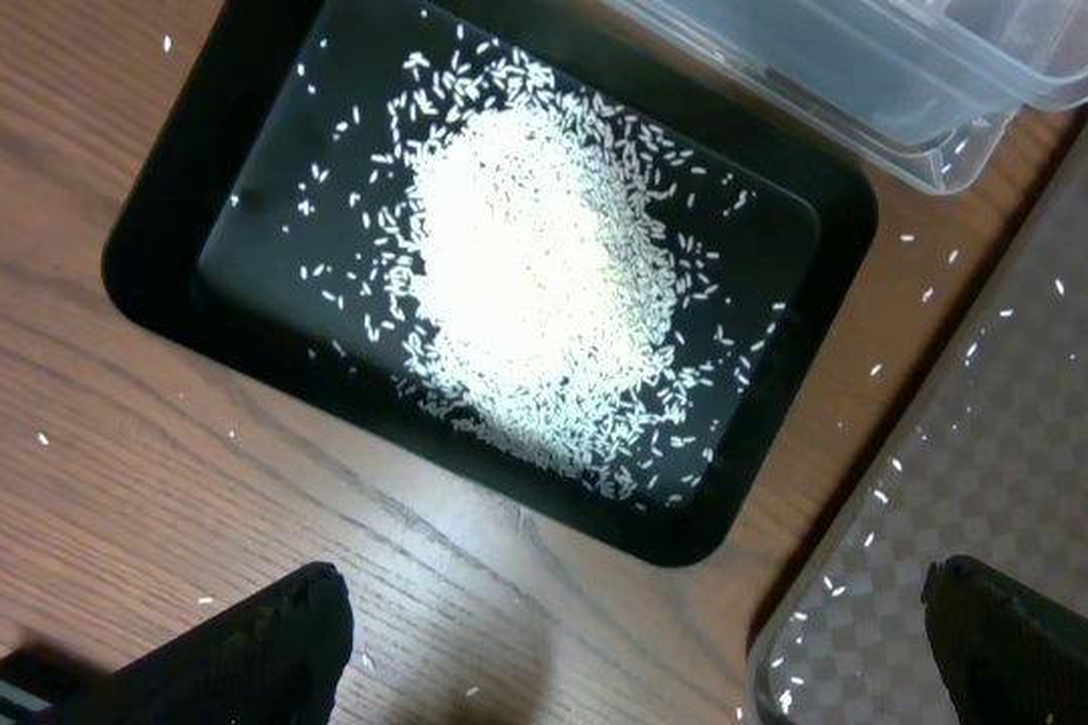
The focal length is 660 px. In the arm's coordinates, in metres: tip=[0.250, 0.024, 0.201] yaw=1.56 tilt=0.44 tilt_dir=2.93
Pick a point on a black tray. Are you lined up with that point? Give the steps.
Black tray: at (218, 303)
Where the gripper would land: (588, 427)
Offset right in the image: about -0.166 m
Offset up in the image: about 0.054 m
Image right, in the arm's axes = (cos(yaw), sin(yaw)) = (cos(1.56), sin(1.56)) = (0.011, 1.000)
Image up, in the arm's axes = (-sin(yaw), cos(yaw)) = (-1.000, 0.011)
Move = offset right * image right + offset up * image up = -0.166 * (0.011, 1.000) + 0.054 * (-1.000, 0.011) = (-0.056, -0.165) m
Goal = tip + move = (0.250, 0.024) + (-0.056, -0.165) = (0.194, -0.141) m
Length of the move = sqrt((-0.056)^2 + (-0.165)^2) = 0.174 m
Lined up (within 0.02 m)? 0.174 >= 0.02, so no
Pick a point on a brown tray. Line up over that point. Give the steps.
Brown tray: at (1060, 470)
Where the gripper would land: (588, 427)
Offset right in the image: about 0.232 m
Offset up in the image: about -0.021 m
Image right, in the arm's axes = (cos(yaw), sin(yaw)) = (cos(1.56), sin(1.56)) = (0.011, 1.000)
Image up, in the arm's axes = (-sin(yaw), cos(yaw)) = (-1.000, 0.011)
Move = offset right * image right + offset up * image up = 0.232 * (0.011, 1.000) + (-0.021) * (-1.000, 0.011) = (0.024, 0.232) m
Goal = tip + move = (0.250, 0.024) + (0.024, 0.232) = (0.274, 0.256) m
Length of the move = sqrt(0.024^2 + 0.232^2) = 0.233 m
Lined up before moving (within 0.02 m)? 0.233 >= 0.02, so no
